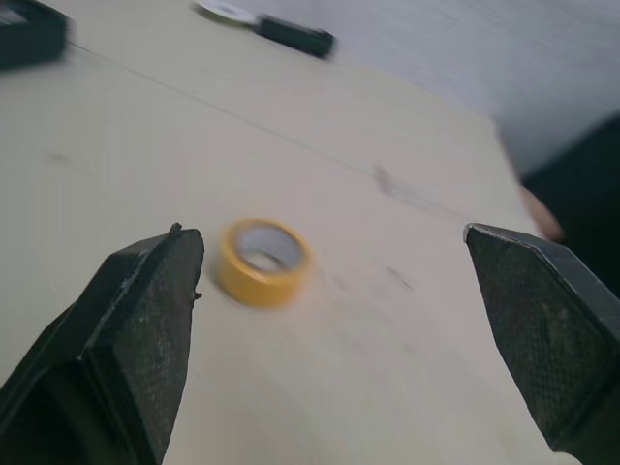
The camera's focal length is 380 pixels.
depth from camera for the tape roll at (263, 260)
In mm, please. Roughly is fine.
224 millimeters
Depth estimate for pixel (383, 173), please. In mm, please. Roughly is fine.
394 millimeters
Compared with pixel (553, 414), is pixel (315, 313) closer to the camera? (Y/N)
N
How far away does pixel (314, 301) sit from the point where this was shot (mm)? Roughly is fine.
219 millimeters
